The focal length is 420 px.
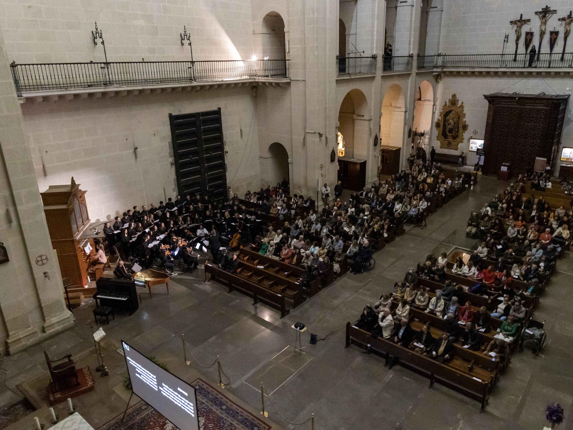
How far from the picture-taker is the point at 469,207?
1813cm

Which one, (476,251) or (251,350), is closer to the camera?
(251,350)

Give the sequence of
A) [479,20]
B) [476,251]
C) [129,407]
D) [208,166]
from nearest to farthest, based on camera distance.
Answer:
1. [129,407]
2. [476,251]
3. [208,166]
4. [479,20]

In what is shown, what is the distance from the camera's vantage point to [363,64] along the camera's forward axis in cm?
1912

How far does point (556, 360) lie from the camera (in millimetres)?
8810

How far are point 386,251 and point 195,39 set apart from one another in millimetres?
10943

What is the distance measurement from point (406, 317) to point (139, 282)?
7302 millimetres

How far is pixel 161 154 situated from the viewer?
16188 mm

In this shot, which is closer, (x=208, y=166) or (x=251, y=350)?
(x=251, y=350)

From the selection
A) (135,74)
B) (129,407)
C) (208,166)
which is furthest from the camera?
(208,166)

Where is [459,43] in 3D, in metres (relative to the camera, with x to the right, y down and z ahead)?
(9.65, -9.58, 23.17)

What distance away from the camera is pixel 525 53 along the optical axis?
21073 millimetres

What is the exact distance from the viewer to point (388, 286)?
12.1m

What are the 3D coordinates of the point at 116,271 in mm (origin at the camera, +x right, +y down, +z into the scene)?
(-4714, 1556, 11756)

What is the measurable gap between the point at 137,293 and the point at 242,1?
13.0 m

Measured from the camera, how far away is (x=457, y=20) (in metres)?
23.0

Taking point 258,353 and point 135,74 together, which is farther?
point 135,74

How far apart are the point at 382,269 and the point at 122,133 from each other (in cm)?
1001

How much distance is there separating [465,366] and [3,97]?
1065 centimetres

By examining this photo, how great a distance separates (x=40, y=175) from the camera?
1303cm

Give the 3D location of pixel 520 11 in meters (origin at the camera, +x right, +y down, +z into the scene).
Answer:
(11.81, -10.26, 20.85)

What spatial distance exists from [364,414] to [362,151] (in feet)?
48.7

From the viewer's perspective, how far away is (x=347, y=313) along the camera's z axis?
1087cm
